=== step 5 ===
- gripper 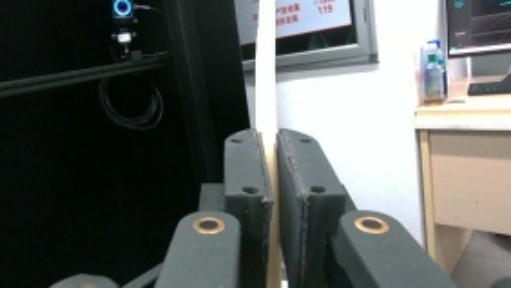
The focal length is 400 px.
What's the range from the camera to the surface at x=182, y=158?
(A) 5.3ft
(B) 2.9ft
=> (A)
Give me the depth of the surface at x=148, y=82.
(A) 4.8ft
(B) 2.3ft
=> (A)
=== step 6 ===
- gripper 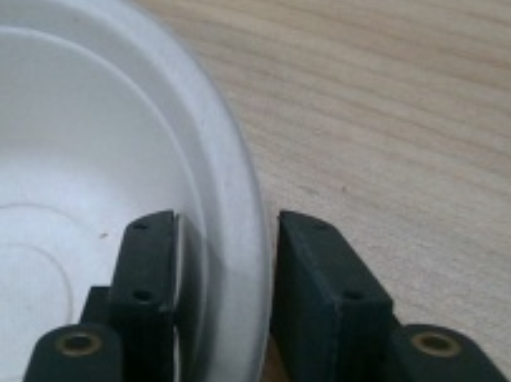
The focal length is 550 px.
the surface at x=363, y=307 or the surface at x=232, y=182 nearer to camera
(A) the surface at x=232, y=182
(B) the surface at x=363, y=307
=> (B)
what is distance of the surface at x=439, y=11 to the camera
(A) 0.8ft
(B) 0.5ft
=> (B)
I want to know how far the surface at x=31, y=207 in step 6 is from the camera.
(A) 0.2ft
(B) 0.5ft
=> (B)
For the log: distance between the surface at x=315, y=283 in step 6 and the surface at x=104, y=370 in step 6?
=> 0.1ft.
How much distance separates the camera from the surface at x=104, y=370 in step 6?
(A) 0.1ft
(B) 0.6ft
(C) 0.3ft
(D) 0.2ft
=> (D)
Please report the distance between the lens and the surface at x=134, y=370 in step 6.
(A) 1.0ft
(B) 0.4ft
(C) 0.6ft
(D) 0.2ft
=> (D)
